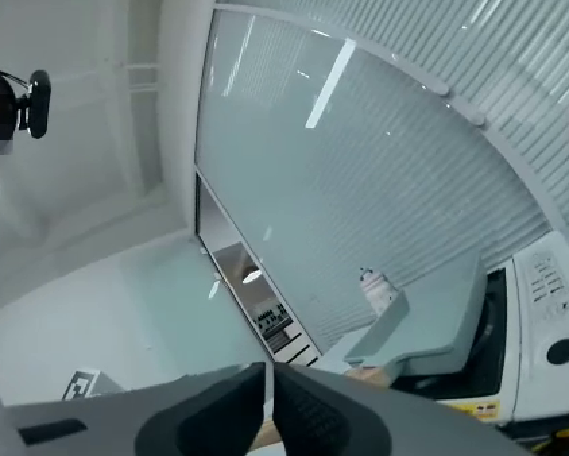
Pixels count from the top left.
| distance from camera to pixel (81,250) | 68.6 inches |
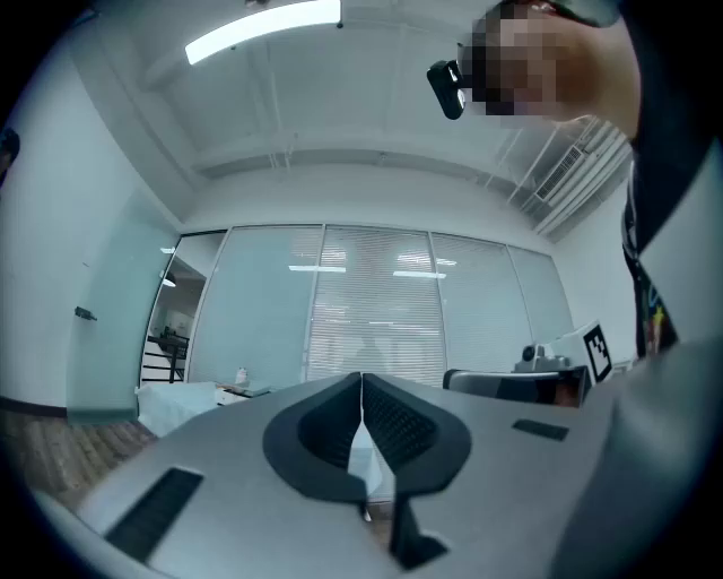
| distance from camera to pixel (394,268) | 59.1 inches |
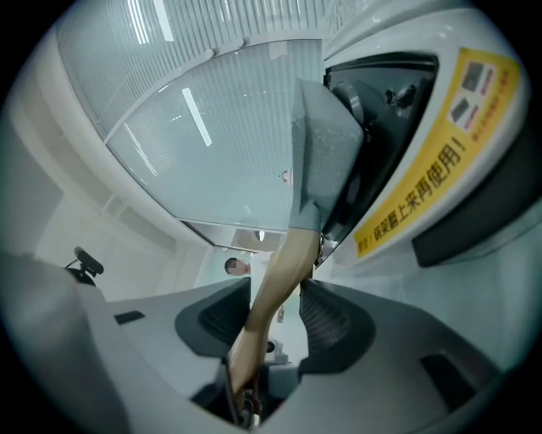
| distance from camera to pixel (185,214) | 47.5 inches |
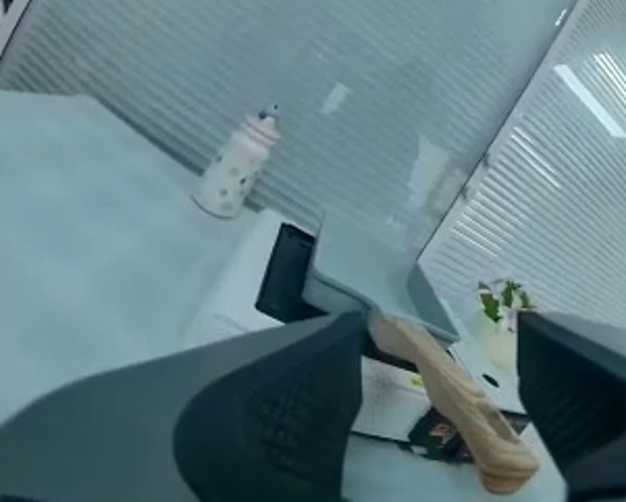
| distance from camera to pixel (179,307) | 12.8 inches |
